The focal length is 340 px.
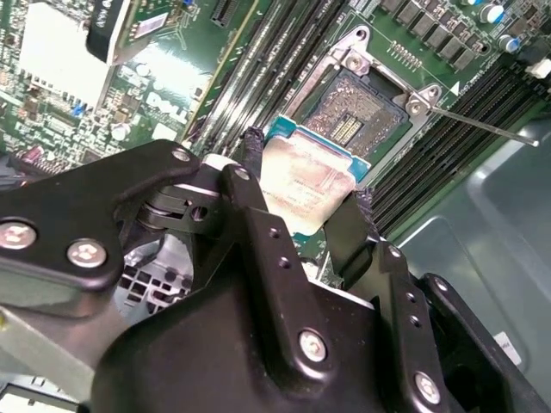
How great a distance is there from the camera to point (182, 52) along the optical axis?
0.633ft

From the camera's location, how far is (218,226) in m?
0.109

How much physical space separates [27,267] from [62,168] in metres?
0.219

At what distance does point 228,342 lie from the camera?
0.062 meters

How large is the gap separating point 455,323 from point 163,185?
92mm

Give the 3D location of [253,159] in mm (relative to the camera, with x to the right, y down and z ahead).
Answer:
(-8, -17, 126)

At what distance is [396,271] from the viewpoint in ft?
0.358

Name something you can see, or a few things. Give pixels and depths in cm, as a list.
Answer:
- thin locking lever (482, 125): 16.3 cm
- cpu (302, 186): 14.6 cm

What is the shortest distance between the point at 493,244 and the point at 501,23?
4.72 inches

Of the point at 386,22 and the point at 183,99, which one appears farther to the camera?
the point at 183,99

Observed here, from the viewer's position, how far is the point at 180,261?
30.9 centimetres

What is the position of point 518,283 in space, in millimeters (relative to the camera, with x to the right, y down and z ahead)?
(124, 40, 171)

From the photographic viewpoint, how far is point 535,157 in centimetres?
19.9

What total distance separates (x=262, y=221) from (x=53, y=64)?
18.0 cm

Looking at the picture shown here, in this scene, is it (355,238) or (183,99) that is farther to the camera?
(183,99)

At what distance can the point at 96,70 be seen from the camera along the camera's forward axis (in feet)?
0.628

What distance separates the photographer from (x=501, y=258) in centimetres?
18.6

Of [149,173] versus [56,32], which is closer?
[149,173]
